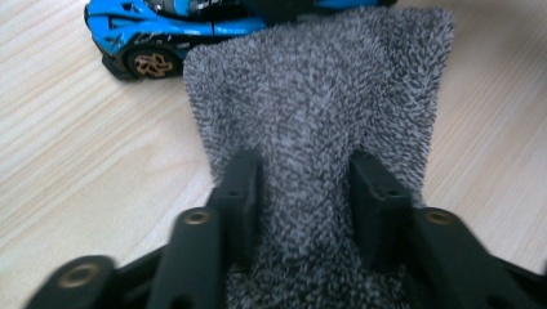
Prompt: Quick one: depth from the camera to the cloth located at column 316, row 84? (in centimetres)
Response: roughly 9.5 cm

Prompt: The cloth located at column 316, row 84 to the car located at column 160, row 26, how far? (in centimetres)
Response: roughly 7.9 cm

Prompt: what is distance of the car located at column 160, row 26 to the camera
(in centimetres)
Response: roughly 12.5 cm

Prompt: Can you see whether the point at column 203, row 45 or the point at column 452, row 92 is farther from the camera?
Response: the point at column 452, row 92

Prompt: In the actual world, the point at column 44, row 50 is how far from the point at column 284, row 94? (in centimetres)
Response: roughly 13.8 cm

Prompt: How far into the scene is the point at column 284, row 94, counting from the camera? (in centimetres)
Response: roughly 9.5 cm

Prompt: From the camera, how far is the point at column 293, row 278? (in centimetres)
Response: roughly 8.0 cm

